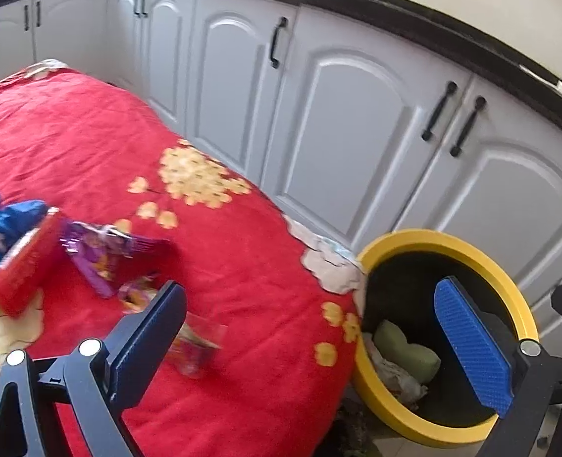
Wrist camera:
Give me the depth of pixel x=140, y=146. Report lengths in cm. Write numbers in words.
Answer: Twenty-eight centimetres
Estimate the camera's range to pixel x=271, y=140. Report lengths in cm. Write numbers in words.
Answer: Seventy-nine centimetres
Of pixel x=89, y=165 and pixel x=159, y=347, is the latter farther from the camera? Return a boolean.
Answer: False
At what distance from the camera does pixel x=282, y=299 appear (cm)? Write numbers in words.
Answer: Twenty-one centimetres
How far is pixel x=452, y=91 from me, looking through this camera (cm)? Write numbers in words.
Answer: Forty-three centimetres
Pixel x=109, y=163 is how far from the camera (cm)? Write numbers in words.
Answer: Twenty-six centimetres
